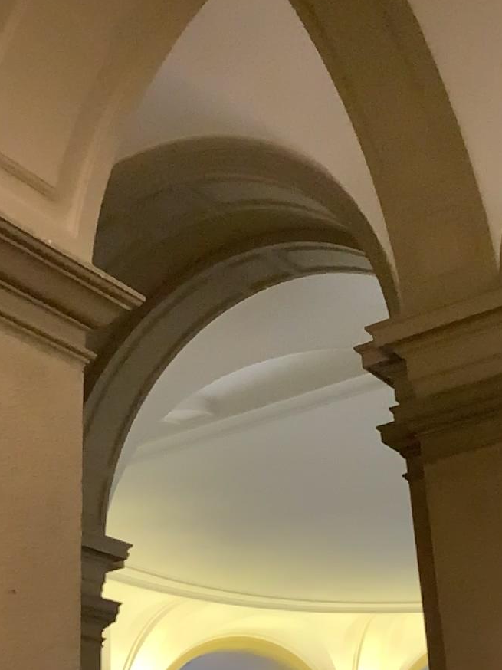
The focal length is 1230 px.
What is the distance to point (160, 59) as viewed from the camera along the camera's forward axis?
317 centimetres

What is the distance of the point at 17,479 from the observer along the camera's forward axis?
2.62 metres

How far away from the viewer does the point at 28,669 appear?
246cm

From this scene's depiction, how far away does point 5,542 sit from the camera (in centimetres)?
253

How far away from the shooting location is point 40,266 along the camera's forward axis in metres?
2.84

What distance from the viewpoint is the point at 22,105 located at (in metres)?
2.89
